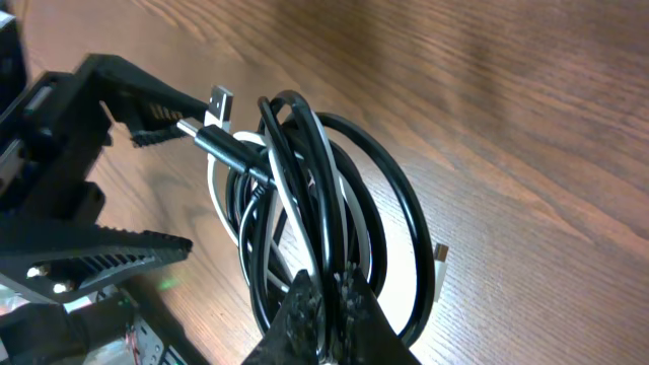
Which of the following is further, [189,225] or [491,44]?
[189,225]

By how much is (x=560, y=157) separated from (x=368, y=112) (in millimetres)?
160

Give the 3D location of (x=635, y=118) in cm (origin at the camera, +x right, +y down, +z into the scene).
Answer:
(21.6, -4.3, 22.5)

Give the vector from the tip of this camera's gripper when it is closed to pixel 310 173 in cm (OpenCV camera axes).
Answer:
(-0.3, -3.7, 0.9)

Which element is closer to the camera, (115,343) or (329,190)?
(329,190)

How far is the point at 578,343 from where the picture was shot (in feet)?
0.811

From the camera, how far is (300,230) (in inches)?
3.94

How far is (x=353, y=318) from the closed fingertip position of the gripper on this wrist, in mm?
28

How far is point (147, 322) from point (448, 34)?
516 millimetres

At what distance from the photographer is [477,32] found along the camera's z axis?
268 mm

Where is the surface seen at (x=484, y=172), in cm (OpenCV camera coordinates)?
(13.5, -0.7, 27.2)

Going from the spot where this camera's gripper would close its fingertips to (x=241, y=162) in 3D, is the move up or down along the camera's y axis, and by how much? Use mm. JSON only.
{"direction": "up", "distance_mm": 42}

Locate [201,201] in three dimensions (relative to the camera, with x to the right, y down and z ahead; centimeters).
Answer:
(-15.9, 2.7, 43.6)

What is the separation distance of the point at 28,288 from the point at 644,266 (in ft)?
1.218

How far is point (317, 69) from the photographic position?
0.341 m

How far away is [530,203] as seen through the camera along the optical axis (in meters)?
0.257

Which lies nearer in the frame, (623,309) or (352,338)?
(352,338)

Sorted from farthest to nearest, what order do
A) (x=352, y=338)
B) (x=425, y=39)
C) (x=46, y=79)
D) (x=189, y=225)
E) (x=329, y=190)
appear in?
(x=189, y=225), (x=425, y=39), (x=46, y=79), (x=329, y=190), (x=352, y=338)

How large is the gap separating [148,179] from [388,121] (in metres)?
0.371

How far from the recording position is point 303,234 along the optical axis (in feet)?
0.326

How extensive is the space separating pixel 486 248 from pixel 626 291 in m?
0.092

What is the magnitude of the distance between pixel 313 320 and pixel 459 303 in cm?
25.8

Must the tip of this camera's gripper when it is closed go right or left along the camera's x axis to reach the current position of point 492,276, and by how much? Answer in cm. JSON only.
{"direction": "right", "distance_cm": 14.3}

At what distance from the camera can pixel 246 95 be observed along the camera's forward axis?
388 millimetres

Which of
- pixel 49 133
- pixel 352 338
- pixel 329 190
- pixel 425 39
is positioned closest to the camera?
pixel 352 338

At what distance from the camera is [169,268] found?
47.6cm

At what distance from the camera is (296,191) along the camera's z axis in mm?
103
